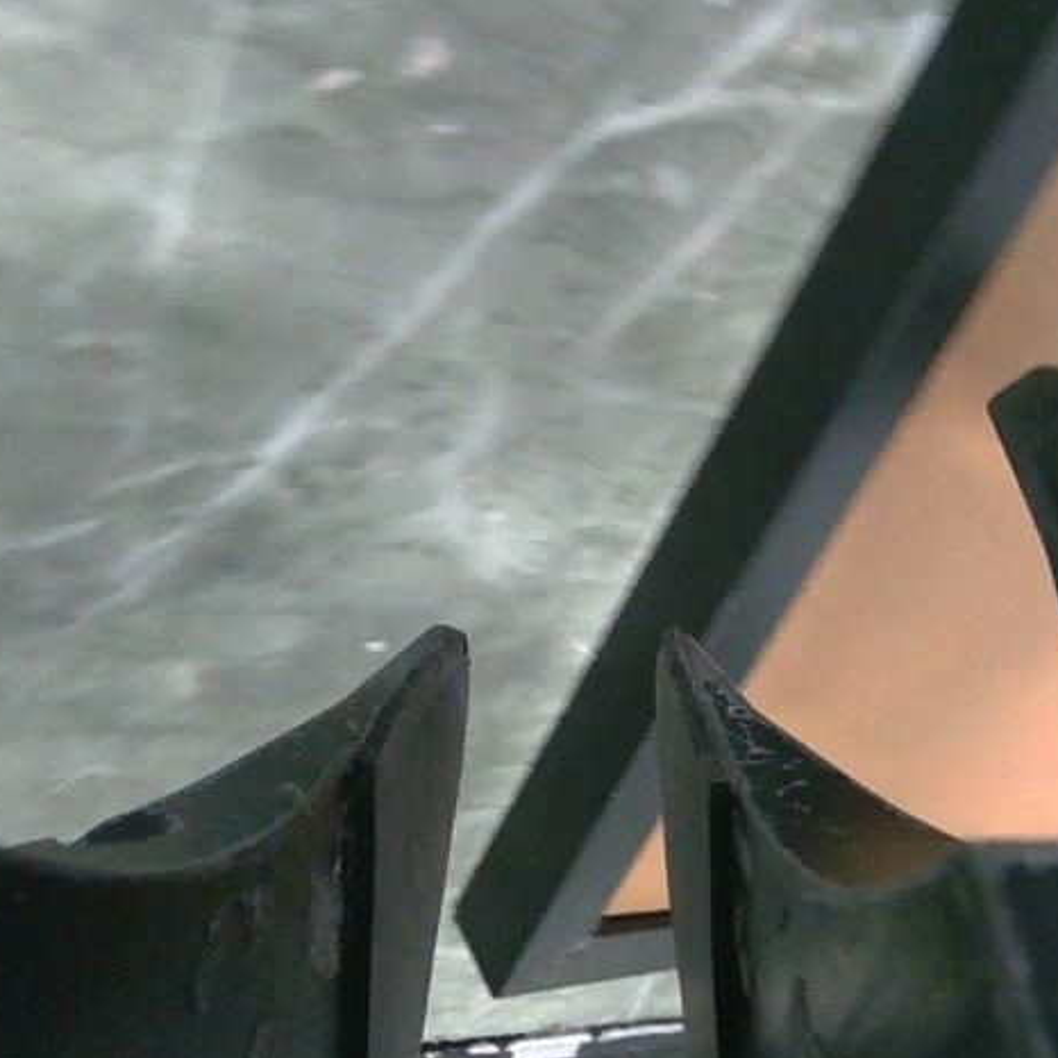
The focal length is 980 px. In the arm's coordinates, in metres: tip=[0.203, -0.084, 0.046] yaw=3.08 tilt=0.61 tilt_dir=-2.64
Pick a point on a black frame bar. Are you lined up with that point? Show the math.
Black frame bar: at (1020, 64)
Spot straight below the gripper: (452, 520)
Offset right in the image ≈ 0.100 m
Offset up in the image ≈ 0.073 m
Image right, in the arm's axes = (cos(yaw), sin(yaw)) = (cos(3.08), sin(3.08)) = (-0.998, 0.062)
Image up, in the arm's axes = (-sin(yaw), cos(yaw)) = (-0.062, -0.998)
Move = offset right · image right + offset up · image up = 0.100 · (-0.998, 0.062) + 0.073 · (-0.062, -0.998) = (-0.104, -0.067) m
Target = tip + move = (0.203, -0.084) + (-0.104, -0.067) = (0.099, -0.151) m
Length of the move = √((-0.104)² + (-0.067)²) = 0.124 m
Lined up (within 0.02 m)? 0.124 ≥ 0.02, so no
